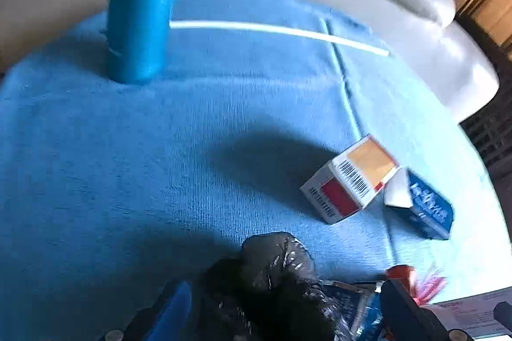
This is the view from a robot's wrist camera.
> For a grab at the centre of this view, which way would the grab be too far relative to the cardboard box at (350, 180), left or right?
left
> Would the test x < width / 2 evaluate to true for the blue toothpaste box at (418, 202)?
no
